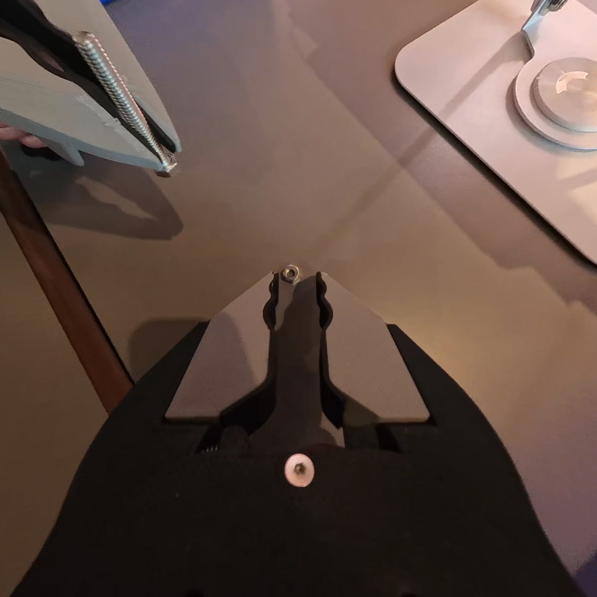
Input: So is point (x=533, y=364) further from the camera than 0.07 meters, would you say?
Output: Yes
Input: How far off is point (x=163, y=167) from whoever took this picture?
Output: 0.097 meters
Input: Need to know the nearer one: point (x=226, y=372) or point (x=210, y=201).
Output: Point (x=226, y=372)
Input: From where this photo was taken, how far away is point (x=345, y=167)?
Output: 0.178 meters
